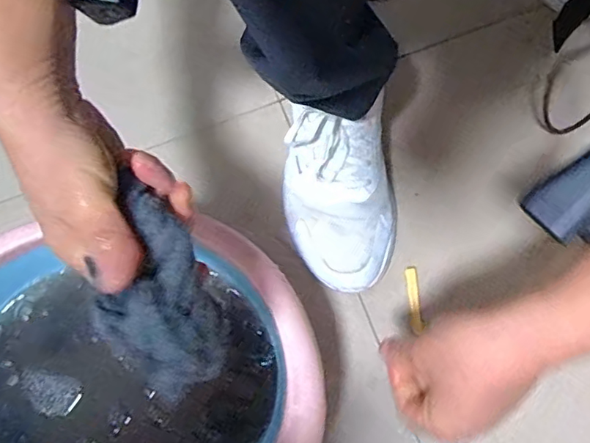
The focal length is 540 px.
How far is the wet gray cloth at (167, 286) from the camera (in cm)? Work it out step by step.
Opposite edges: (121, 169), (214, 379)
Physical size: about 12.2 cm
Size in pixels = sqrt((214 - 121)^2 + (379 - 169)^2) = 230 px
Depth = focal length * physical size / size in pixels = 540 * 12.2 / 230 = 28.6 cm
